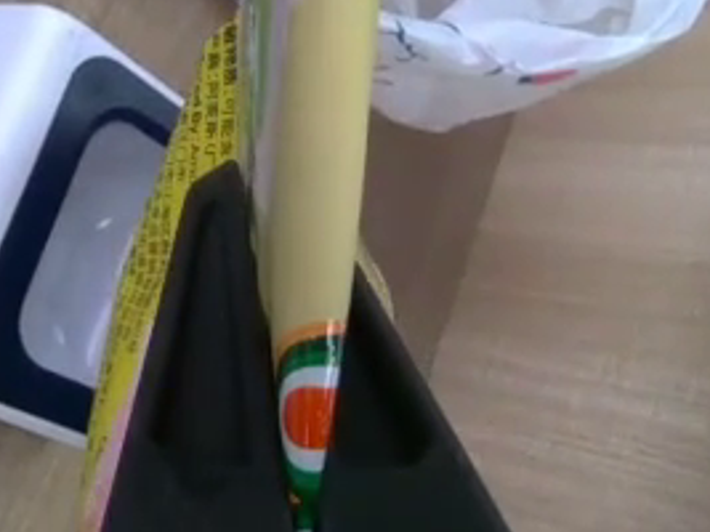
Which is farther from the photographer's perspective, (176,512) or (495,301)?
(495,301)

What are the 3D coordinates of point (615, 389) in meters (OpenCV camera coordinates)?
(0.129, 0.063, 0.484)

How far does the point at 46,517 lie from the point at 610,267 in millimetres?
347

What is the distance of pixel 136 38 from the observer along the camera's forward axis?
0.286 meters

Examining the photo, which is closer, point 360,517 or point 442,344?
point 360,517

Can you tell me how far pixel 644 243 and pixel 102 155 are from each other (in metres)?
0.380

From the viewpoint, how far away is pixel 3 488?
0.856ft

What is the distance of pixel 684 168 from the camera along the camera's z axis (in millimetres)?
529

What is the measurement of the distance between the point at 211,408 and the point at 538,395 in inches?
17.02

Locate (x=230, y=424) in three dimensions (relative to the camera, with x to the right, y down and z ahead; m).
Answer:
(-0.011, 0.014, 0.078)

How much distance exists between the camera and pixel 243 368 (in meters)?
0.084

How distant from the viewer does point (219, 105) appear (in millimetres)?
131

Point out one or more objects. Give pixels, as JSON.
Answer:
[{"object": "dark window", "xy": [11, 293]}]

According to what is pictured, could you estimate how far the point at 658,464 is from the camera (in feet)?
1.508

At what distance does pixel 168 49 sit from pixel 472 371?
0.932 feet

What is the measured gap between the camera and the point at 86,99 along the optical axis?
0.196 meters

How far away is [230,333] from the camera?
88 mm
